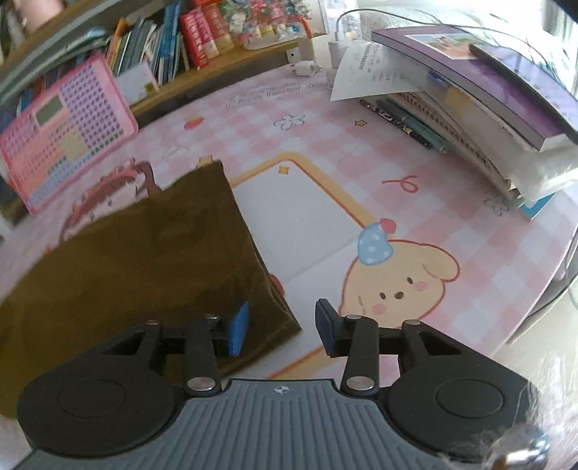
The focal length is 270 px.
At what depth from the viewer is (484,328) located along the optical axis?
0.478ft

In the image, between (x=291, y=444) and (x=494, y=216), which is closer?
(x=291, y=444)

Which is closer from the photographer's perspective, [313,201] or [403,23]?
[313,201]

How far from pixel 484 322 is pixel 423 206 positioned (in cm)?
11.5

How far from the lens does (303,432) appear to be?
0.134ft

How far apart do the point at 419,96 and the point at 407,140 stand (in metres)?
0.058

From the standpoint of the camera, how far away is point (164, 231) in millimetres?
248

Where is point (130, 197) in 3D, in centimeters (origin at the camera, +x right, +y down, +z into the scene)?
(-20.0, -6.0, 32.3)

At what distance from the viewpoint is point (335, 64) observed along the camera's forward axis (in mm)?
354

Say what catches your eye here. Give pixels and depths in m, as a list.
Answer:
- bookshelf [162, 39]: 0.416 m
- pink toy keyboard [61, 133]: 0.379 m
- pink checked table mat [451, 231]: 0.197 m
- brown corduroy garment [137, 249]: 0.244 m

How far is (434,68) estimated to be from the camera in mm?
175

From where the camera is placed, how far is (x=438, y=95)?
0.654 ft

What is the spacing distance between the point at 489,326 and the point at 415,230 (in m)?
0.101

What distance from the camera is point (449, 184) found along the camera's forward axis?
225 mm

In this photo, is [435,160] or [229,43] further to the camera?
[229,43]

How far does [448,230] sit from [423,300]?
7.1cm

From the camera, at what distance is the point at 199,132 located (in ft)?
1.241

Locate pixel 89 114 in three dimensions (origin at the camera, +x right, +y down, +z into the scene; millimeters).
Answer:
(-376, -251, 393)
